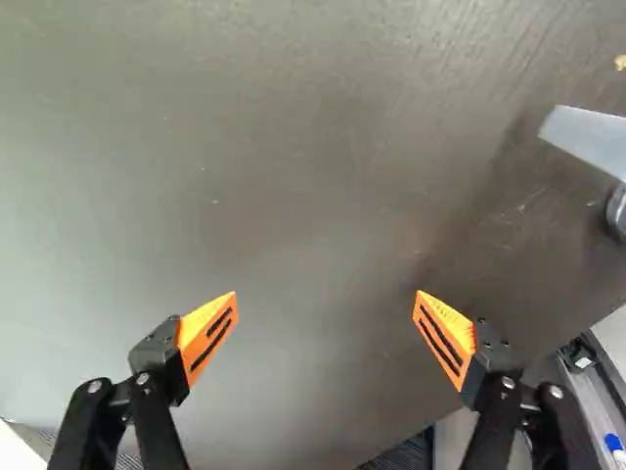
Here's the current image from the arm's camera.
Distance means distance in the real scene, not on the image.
est. distance the point at column 190, row 346 to the point at column 322, row 92 ... 170 mm
the point at column 491, row 427 depth value ... 85 mm
the point at column 169, row 391 camera depth ... 110 mm
estimated 3D distance, the point at column 491, row 427 to the point at column 509, row 438 ... 6 mm
distance the point at column 330, row 113 to the point at column 169, row 391 ... 182 mm
the point at column 469, row 352/the point at column 509, row 438 farther from lens ... the point at column 469, row 352
camera range to the point at column 322, row 92 ... 149 mm
sensor-to-point at column 190, row 346 distance ... 124 mm
